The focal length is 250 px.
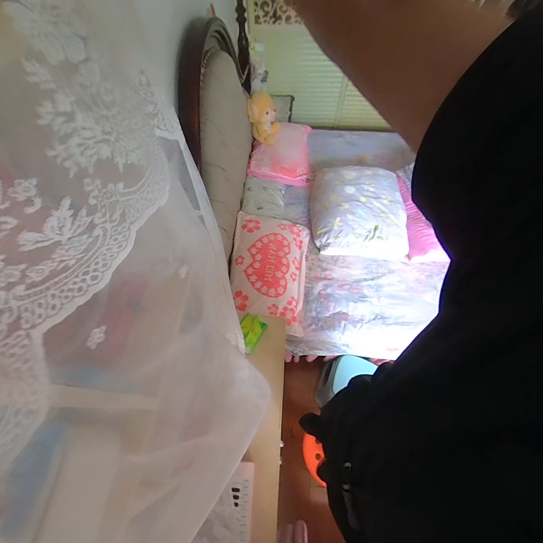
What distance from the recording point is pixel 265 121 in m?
1.85

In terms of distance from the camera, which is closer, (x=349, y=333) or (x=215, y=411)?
(x=215, y=411)

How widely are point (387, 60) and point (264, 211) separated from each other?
1454 mm

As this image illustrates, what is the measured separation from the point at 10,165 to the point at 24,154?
11 millimetres

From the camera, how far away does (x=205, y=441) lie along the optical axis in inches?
17.76

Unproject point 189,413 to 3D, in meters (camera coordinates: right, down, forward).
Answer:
(-0.156, 0.270, 0.467)

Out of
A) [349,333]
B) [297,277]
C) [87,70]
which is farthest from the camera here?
[297,277]

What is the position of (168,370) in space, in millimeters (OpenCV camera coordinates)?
(-205, 196, 490)

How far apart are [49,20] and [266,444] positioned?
3.129ft

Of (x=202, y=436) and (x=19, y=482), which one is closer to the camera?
(x=19, y=482)

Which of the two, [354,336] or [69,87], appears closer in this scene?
[69,87]

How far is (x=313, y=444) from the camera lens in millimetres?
1165

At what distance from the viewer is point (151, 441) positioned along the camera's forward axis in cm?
40.6

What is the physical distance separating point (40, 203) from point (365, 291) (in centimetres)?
141.9

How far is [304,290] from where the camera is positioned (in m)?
1.39

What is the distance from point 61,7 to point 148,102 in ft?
0.36

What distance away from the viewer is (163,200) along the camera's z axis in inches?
11.92

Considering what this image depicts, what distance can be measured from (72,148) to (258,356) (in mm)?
854

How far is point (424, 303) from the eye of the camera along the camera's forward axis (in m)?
1.36

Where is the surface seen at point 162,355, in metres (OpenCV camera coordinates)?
(-0.220, 0.170, 0.495)

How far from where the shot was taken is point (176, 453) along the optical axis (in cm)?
41.2

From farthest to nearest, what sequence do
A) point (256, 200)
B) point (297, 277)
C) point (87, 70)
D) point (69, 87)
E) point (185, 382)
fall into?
point (256, 200), point (297, 277), point (185, 382), point (87, 70), point (69, 87)

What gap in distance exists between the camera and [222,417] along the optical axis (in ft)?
1.65
